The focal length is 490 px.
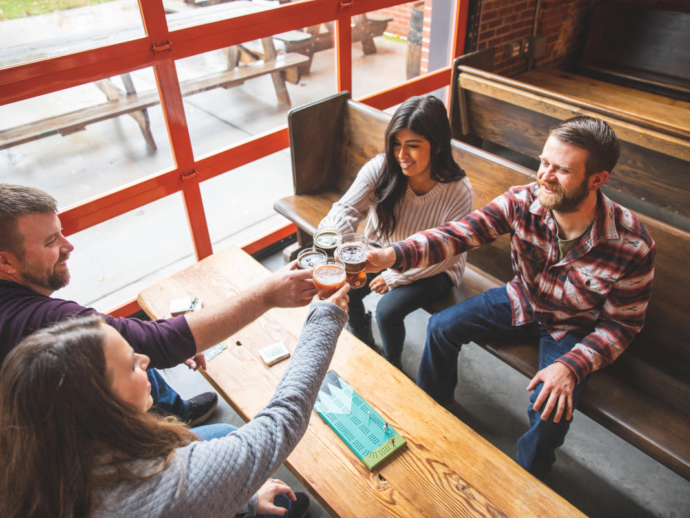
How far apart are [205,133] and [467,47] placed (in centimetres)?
230

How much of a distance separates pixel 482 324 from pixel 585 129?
2.95 ft

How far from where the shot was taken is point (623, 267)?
1768 mm

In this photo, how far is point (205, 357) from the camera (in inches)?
77.6

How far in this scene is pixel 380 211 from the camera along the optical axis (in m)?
2.41

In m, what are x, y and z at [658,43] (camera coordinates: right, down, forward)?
(2.84, -1.95, 4.44)

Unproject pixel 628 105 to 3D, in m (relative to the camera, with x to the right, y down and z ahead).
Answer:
(2.27, -1.23, 3.94)

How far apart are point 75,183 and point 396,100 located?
94.4 inches

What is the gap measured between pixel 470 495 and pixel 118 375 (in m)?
1.07

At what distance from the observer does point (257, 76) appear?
3.64m

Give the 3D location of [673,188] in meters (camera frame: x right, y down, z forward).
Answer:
(2.03, -0.44, 3.04)

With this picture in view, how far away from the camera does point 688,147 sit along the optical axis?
2787mm

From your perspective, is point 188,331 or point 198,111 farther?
point 198,111

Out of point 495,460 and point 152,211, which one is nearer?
point 495,460

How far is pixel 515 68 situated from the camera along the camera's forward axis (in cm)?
440

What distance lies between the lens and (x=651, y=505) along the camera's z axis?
2.10 metres

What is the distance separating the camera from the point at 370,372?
185 centimetres

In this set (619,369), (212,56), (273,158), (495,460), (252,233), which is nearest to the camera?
(495,460)

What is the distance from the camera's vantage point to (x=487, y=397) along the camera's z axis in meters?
2.56

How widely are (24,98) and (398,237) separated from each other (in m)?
1.83

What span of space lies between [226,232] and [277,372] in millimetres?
2190

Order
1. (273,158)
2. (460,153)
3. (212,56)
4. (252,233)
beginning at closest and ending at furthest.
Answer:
1. (460,153)
2. (212,56)
3. (252,233)
4. (273,158)

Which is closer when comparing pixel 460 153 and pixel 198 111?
pixel 460 153
